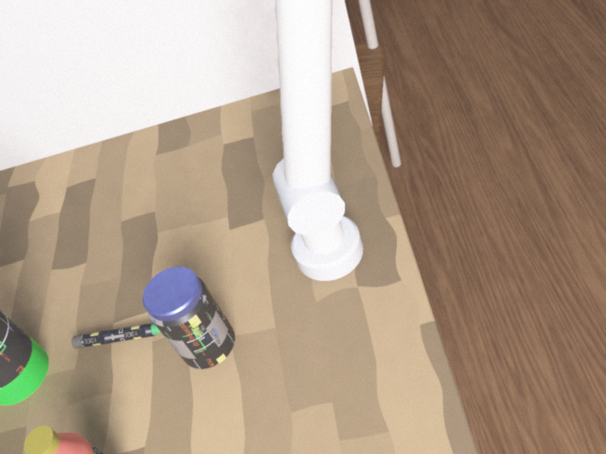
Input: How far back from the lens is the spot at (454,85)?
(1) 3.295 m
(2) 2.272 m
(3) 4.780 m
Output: 2
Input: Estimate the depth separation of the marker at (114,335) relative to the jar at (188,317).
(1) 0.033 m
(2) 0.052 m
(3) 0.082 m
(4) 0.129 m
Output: 4
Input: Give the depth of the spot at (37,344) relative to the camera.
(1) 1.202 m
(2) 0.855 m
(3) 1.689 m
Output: 2
